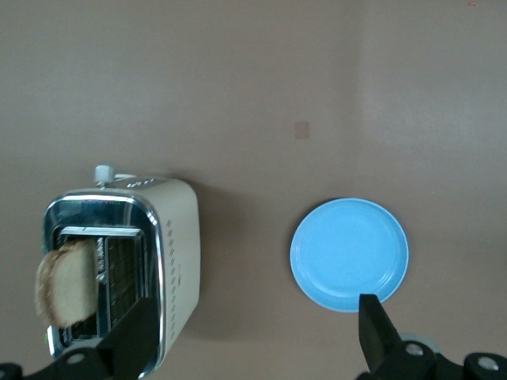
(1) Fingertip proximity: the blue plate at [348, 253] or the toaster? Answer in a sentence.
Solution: Comparing distances from the fingertips to the blue plate and to the toaster, the shorter one belongs to the toaster.
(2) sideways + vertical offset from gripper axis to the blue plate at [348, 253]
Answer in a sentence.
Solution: It's 0.123 m right and 0.112 m down in the gripper's frame.
